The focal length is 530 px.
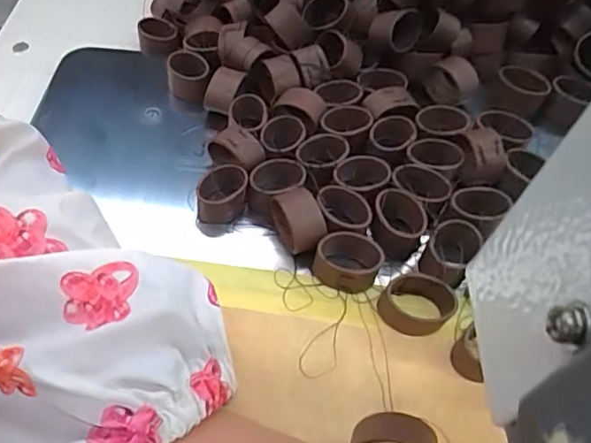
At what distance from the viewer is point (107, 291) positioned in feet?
0.615

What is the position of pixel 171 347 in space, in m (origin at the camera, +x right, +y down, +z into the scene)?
(-0.045, 0.046, 0.187)

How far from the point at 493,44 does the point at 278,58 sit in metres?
0.149

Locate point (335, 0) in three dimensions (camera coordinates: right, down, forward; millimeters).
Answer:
(25, -143, 360)

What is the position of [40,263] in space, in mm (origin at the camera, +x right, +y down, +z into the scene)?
(-89, 15, 176)

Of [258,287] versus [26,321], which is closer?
[26,321]

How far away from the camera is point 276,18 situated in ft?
1.167

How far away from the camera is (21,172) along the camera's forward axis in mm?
219

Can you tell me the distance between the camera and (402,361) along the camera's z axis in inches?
10.17

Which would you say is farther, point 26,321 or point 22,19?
point 22,19

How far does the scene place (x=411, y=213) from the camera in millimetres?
287

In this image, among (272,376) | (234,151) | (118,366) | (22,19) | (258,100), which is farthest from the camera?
(22,19)

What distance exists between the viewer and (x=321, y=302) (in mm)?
267

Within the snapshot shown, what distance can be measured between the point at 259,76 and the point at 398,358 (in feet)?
0.623

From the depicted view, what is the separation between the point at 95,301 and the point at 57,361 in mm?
26

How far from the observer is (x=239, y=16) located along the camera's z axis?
0.375 meters

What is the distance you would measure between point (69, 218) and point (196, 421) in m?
0.093

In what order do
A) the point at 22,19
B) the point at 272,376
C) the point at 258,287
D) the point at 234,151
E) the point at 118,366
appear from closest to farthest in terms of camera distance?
1. the point at 118,366
2. the point at 272,376
3. the point at 258,287
4. the point at 234,151
5. the point at 22,19

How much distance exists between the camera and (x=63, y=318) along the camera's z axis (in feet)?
0.606

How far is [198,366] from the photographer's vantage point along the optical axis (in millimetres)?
191

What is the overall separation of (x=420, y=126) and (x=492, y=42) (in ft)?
0.335

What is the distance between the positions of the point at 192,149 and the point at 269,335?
0.128 metres

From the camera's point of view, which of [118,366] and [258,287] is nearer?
[118,366]
